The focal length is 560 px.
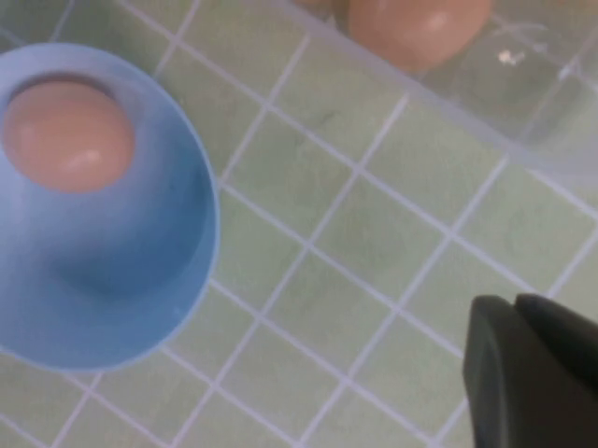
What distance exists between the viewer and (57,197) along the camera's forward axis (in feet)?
0.859

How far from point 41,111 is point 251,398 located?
0.157 metres

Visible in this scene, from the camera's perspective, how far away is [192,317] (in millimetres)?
270

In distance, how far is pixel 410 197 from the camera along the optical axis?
0.248 m

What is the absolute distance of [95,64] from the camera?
0.731 ft

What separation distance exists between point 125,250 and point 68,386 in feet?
0.262

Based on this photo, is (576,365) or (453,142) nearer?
(576,365)

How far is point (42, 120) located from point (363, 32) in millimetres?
127

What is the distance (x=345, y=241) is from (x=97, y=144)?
4.42 inches

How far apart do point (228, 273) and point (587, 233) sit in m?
0.157

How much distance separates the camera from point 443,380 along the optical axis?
10.15 inches

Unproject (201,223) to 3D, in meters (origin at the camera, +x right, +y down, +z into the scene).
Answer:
(-0.041, -0.003, 0.256)

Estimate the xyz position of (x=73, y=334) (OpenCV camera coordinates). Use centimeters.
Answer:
(-9.5, 4.6, 24.9)

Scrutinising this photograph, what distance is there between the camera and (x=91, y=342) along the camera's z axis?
0.247 m

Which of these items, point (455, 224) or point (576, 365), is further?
point (455, 224)

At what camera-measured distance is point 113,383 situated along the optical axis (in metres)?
0.281

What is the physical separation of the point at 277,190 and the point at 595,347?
180 mm

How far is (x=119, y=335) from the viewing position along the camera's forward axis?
248 millimetres

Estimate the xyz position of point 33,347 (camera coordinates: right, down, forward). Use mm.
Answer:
(-110, 50, 242)

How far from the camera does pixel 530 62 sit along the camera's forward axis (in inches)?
9.19
